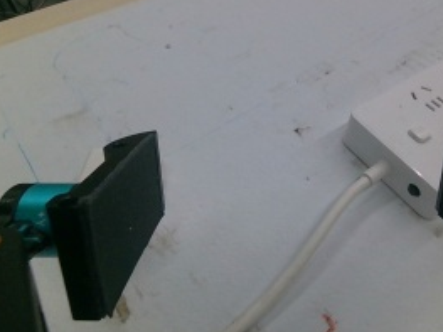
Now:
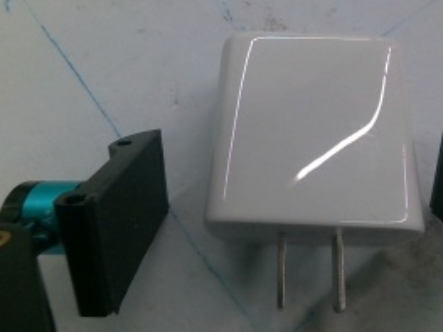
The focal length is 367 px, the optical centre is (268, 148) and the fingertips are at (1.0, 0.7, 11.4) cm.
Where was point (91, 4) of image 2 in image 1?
[45, 134]
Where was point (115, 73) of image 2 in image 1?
[49, 167]
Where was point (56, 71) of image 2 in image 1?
[21, 166]
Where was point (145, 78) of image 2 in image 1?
[62, 169]
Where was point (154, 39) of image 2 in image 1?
[71, 151]
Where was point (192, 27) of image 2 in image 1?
[90, 145]
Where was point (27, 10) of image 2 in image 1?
[13, 136]
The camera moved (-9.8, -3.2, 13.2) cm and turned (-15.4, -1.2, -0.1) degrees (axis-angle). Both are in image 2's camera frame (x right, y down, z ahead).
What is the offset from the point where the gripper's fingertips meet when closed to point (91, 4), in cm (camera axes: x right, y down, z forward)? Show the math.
In image 1: (45, 134)
Lens distortion: too large to triangulate
Depth: about 13.2 cm
Right of the camera = (x - centre x) * depth / focal length = (91 - 268) * 13.2 / 367 = -6.4 cm
Down from the camera = (y - centre y) * depth / focal length = (4 - 148) * 13.2 / 367 = -5.2 cm
From the fingertips = (right, down, depth) - fingertips = (-6.4, -5.2, 13.2) - (1.0, 0.7, 11.4) = (-7.4, -5.9, 1.8) cm
Between the fingers? no
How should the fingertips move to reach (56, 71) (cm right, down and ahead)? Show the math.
In image 1: (21, 166)
Lens distortion: small, but there's too little parallax to triangulate reliably
Depth: about 12.0 cm
Right of the camera = (x - centre x) * depth / focal length = (56 - 268) * 12.0 / 367 = -6.9 cm
Down from the camera = (y - centre y) * depth / focal length = (71 - 148) * 12.0 / 367 = -2.5 cm
From the fingertips = (right, down, depth) - fingertips = (-6.9, -2.5, 12.0) - (1.0, 0.7, 11.4) = (-7.9, -3.2, 0.6) cm
Between the fingers? no
